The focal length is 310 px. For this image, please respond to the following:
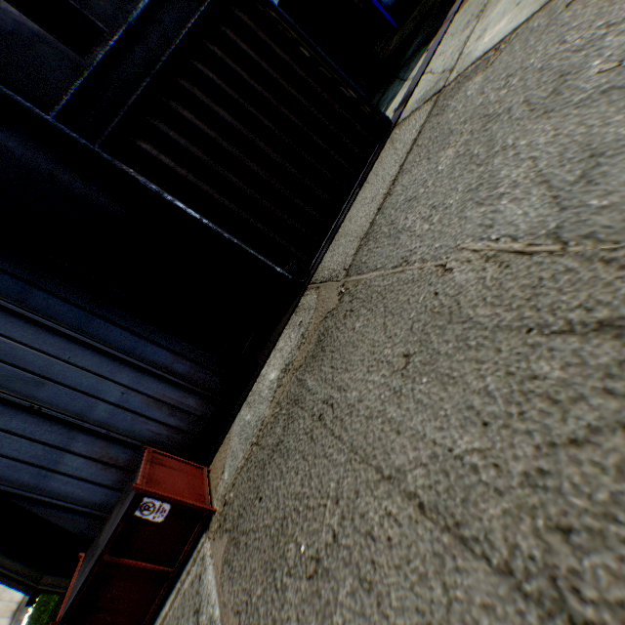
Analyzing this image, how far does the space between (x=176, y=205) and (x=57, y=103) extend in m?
2.26

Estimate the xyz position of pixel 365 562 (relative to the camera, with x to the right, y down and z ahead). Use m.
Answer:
(0.38, 1.79, 2.24)

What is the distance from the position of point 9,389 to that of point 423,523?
632 cm

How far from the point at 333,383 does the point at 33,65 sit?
22.2 feet

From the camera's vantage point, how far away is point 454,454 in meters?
2.11

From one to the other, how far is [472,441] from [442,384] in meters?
0.51

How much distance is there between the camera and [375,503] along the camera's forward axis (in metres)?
2.43

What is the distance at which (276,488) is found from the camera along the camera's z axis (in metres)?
3.65

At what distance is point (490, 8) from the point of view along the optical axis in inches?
244

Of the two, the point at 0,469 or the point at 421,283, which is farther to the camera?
the point at 0,469

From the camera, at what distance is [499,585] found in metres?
1.57

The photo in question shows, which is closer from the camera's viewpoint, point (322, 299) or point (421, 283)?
point (421, 283)

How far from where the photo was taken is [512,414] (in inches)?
76.3

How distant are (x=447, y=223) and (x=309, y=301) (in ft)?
10.1

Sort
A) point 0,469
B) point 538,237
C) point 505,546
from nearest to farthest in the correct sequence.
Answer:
1. point 505,546
2. point 538,237
3. point 0,469

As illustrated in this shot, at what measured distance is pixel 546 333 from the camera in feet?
6.63

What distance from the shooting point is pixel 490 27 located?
5.65 m

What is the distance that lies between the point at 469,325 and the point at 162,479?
484cm

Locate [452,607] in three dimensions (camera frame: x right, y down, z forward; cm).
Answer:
(75, 159, 168)

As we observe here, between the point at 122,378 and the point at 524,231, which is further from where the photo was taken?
the point at 122,378

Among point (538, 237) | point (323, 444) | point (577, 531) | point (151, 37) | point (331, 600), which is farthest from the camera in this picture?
point (151, 37)

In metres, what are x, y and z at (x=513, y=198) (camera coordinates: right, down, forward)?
(1.95, -1.11, 3.04)

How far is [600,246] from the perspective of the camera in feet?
7.52
